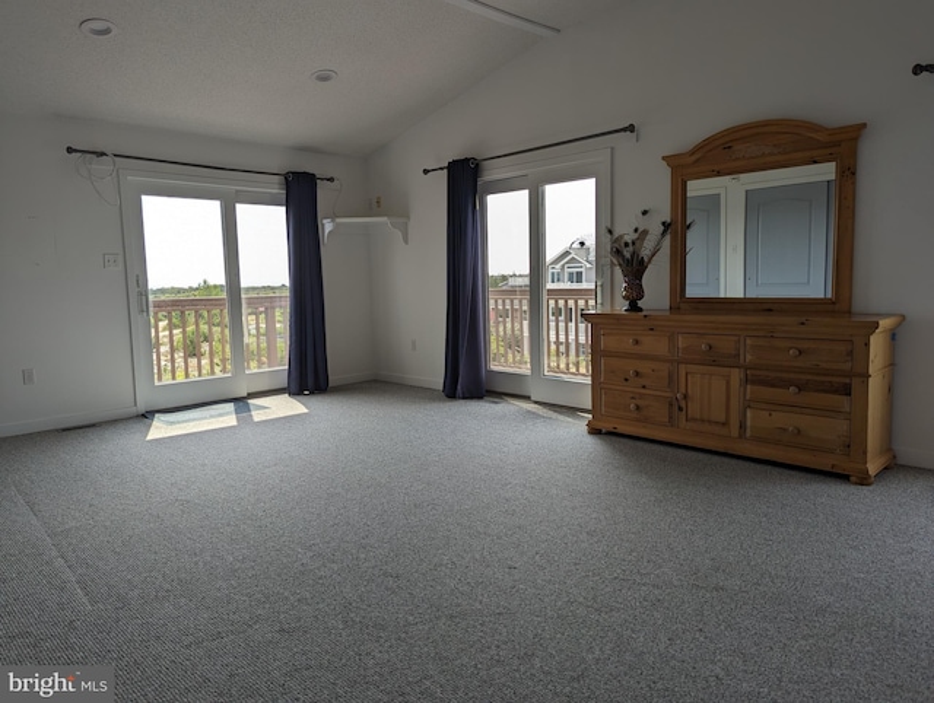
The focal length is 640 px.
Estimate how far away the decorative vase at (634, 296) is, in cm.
421.1
